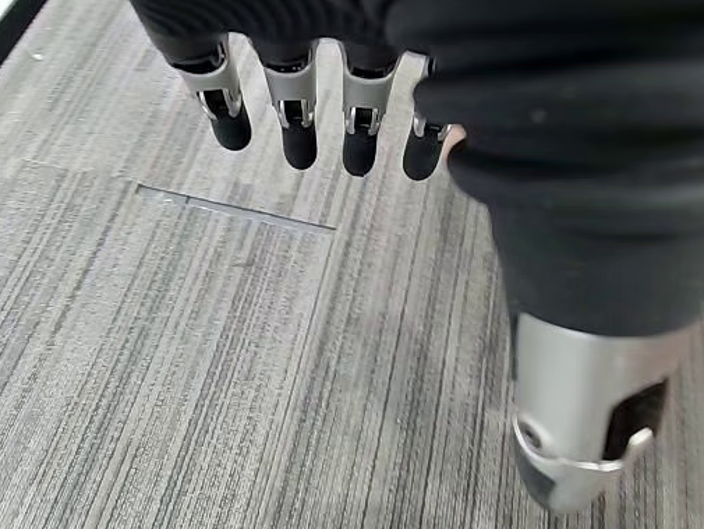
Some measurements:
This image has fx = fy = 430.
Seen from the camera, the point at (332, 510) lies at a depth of 49 cm.
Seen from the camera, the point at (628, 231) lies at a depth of 6 cm.
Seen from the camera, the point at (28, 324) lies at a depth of 55 cm.
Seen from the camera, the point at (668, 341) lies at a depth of 6 cm.
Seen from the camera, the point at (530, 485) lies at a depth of 9 cm.
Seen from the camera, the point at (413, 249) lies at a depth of 63 cm.
